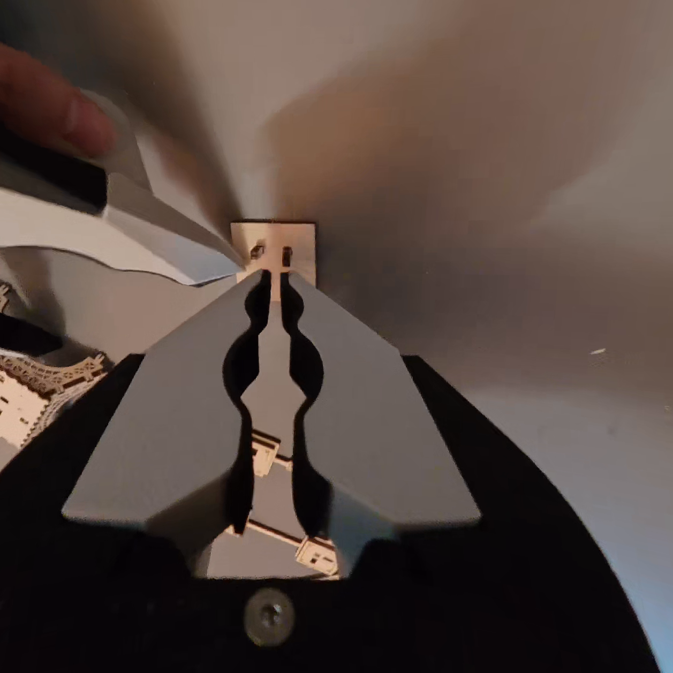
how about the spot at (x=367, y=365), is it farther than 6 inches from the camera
Nope.

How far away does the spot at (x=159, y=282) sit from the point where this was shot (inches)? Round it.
7 inches.

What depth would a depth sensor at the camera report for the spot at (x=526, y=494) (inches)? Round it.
3 inches.

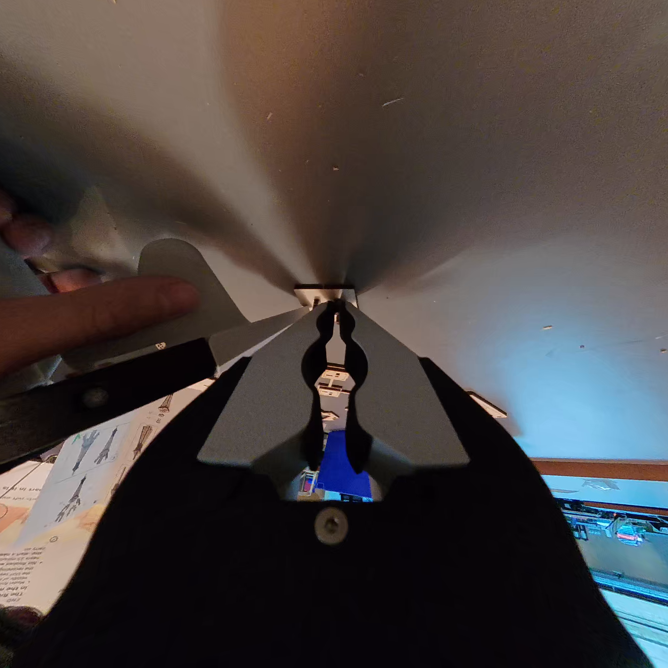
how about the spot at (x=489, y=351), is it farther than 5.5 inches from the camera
Yep.

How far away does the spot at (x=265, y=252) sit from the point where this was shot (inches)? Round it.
5 inches.

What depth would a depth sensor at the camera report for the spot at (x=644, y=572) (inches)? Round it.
159 inches.

